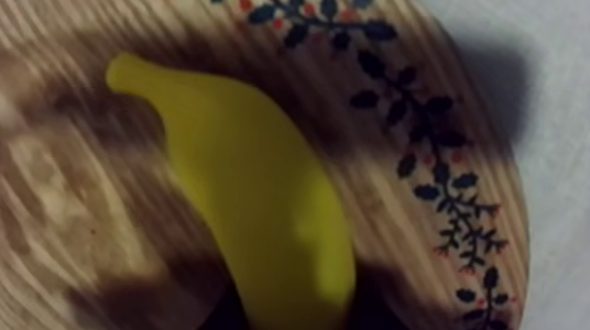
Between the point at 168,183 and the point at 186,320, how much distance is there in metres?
0.060

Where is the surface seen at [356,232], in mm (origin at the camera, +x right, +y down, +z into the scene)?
(20, 22, 138)

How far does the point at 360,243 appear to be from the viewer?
0.455 ft

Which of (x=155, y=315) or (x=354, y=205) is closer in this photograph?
(x=354, y=205)

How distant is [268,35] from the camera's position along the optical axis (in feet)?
0.402

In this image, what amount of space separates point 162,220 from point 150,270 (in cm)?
2.3

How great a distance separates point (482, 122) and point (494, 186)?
0.022 m

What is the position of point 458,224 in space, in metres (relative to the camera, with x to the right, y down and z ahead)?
(0.054, 0.020, 0.133)

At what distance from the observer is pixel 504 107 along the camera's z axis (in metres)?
0.131

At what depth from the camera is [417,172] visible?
13.0 centimetres

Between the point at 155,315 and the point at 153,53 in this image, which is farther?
the point at 155,315

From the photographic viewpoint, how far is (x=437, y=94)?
0.122 m

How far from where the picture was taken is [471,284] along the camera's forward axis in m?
0.139

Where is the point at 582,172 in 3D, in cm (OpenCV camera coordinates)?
(11.0, 0.3, 13.5)

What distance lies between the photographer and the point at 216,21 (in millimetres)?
123

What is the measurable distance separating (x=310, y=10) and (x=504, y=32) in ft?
0.211

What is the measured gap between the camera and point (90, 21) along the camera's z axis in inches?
4.94

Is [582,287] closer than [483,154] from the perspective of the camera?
No

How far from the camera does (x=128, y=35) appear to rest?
0.416 feet

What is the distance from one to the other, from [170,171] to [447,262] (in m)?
0.100
